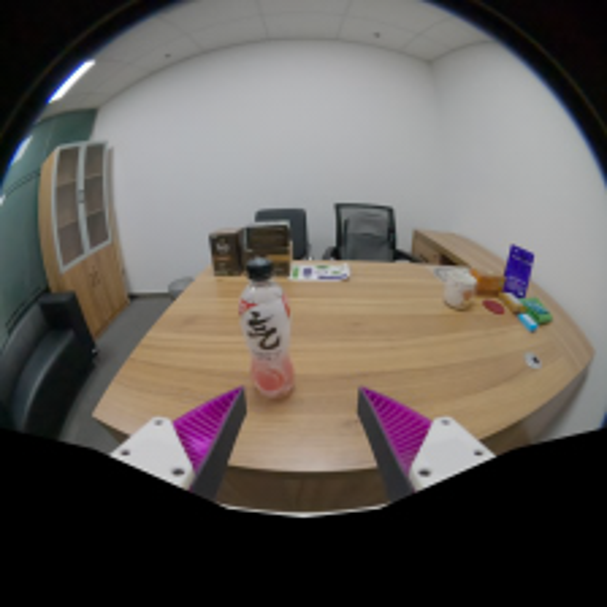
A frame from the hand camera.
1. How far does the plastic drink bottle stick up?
8.1 in
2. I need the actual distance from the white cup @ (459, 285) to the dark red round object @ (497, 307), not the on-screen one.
8.6 in
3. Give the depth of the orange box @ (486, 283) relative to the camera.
24.4 in
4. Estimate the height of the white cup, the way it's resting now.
3.4 in
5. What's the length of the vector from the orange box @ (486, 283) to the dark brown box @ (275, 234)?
28.4 in
